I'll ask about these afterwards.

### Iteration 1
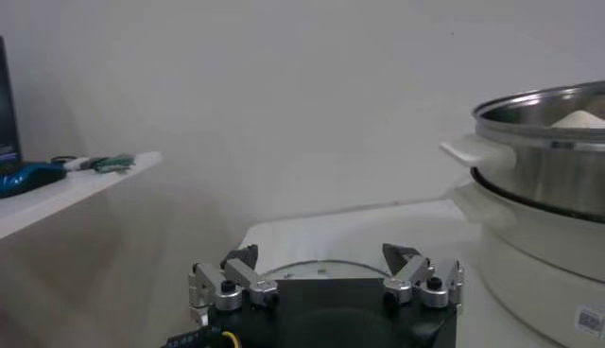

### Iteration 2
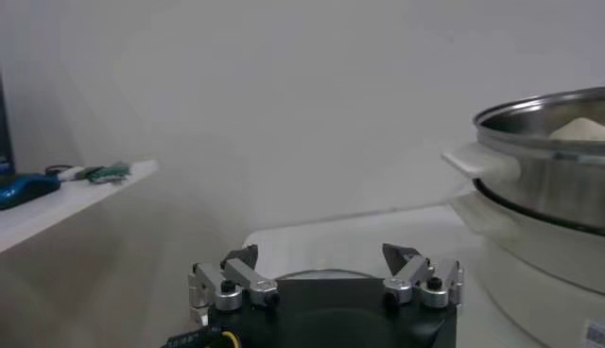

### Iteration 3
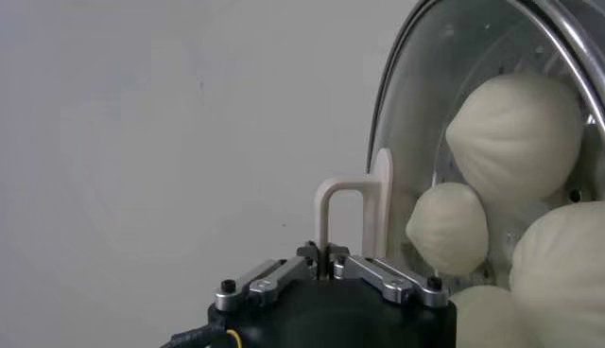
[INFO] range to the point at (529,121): 156 mm
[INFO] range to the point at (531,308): 129 mm
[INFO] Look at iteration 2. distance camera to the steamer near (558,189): 251 mm
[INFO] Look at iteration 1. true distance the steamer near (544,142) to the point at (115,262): 872 mm
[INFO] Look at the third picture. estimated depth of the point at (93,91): 497 mm
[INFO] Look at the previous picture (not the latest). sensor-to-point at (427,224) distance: 588 mm
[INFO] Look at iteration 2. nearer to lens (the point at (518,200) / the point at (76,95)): the point at (518,200)
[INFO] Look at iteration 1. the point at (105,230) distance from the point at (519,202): 821 mm
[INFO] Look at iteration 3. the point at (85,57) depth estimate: 492 mm
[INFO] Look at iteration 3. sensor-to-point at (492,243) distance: 233 mm
